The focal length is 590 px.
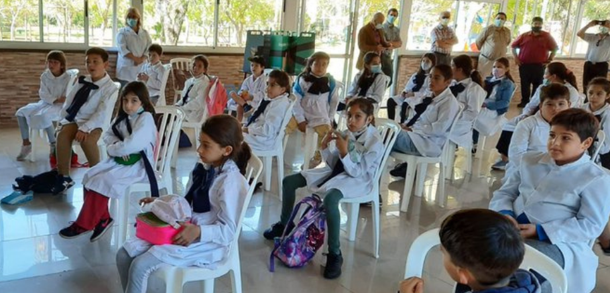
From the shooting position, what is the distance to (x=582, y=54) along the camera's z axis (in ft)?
37.9

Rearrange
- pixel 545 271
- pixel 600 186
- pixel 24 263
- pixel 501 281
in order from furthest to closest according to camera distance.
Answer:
pixel 24 263, pixel 600 186, pixel 545 271, pixel 501 281

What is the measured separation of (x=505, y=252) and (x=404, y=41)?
7819mm

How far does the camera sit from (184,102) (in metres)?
5.10

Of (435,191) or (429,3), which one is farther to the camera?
(429,3)

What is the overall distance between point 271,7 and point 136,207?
451 centimetres

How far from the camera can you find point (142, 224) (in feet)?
7.35

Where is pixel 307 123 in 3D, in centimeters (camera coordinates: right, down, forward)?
(2, -19, 499)

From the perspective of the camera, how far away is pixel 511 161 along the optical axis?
3407 millimetres

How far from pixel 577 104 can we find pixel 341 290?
3111 mm

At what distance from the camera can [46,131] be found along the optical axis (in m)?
4.88

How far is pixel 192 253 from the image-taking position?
2.23 meters

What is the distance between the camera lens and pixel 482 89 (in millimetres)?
5071

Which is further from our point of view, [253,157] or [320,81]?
[320,81]

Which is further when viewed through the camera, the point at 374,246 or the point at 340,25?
the point at 340,25

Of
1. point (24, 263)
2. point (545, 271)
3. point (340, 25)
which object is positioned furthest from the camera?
point (340, 25)

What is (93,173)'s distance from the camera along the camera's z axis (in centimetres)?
318

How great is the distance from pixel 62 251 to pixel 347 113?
67.7 inches

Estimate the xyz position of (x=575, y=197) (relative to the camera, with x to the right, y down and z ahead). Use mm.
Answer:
(1080, 203, 2374)

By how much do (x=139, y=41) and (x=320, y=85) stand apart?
2.47 m

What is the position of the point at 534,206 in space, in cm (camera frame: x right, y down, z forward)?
(96, 25, 248)

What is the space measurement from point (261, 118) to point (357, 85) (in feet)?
5.43

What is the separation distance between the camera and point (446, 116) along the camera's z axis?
429cm
